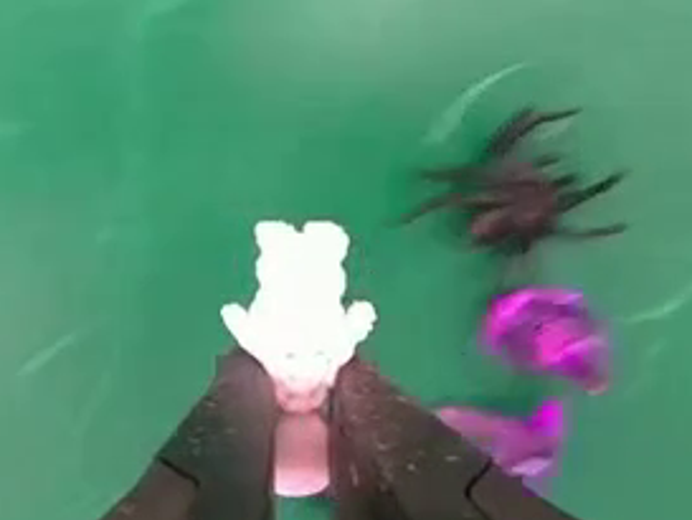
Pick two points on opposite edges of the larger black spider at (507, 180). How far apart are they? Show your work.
Physical size ≈ 2.2 cm
Endpoints: (496, 132), (525, 255)
Size in pixels = √((525 − 496)² + (255 − 132)²) = 126 px
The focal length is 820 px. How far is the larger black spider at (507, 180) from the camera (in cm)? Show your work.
Distance from the camera = focal length × physical size ÷ size in pixels = 820 × 2.2 ÷ 126 = 14.3 cm
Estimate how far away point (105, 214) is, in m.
0.135
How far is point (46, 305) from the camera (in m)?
0.139
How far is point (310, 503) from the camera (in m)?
0.096
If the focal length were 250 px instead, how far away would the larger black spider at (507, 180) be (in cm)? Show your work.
Distance from the camera = focal length × physical size ÷ size in pixels = 250 × 2.2 ÷ 126 = 4.4 cm
